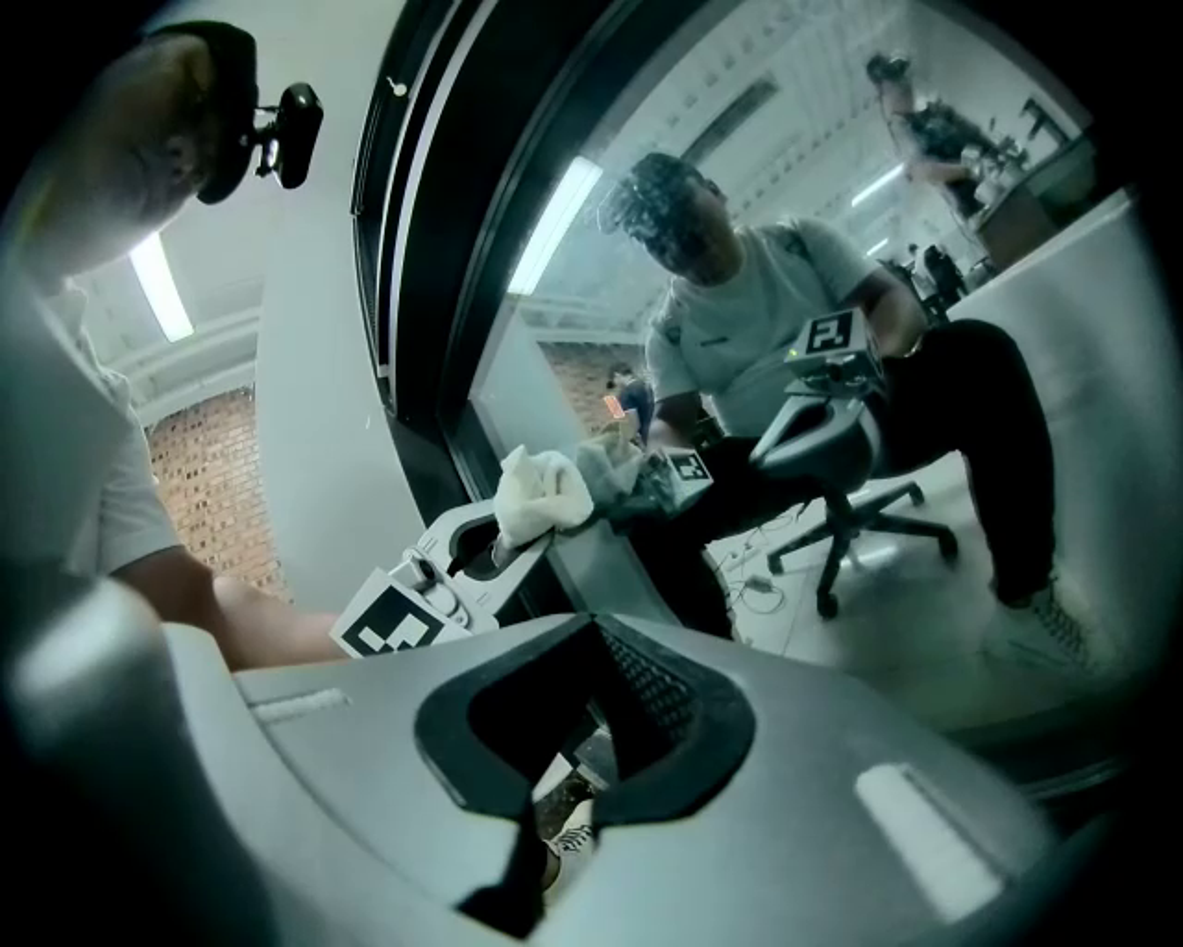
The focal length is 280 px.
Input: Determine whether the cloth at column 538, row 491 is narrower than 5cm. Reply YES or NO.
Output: NO
